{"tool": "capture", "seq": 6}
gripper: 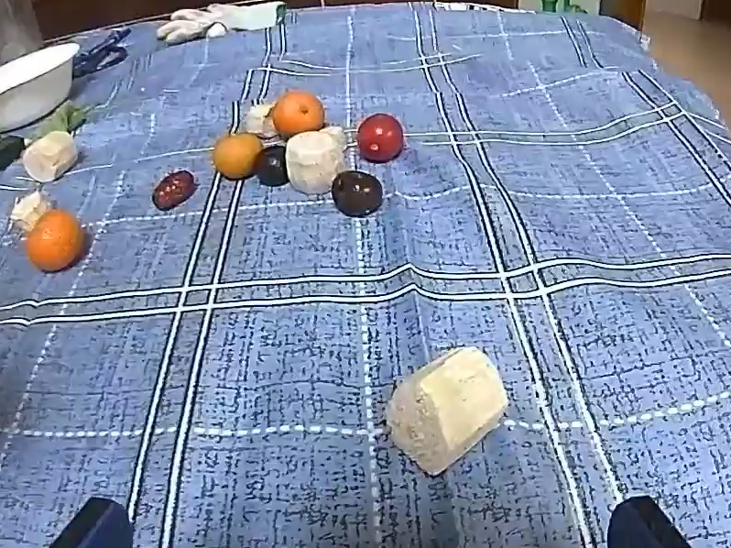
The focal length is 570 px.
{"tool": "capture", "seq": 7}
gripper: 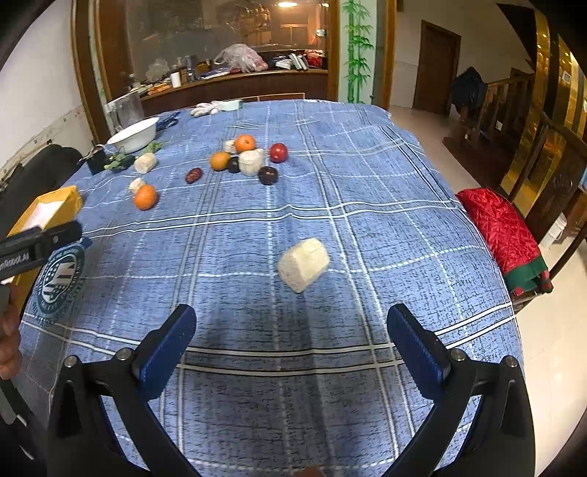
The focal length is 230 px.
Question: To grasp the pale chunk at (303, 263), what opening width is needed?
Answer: About 0.043 m.

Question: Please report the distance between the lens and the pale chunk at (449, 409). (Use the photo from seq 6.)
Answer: Estimated at 0.177 m.

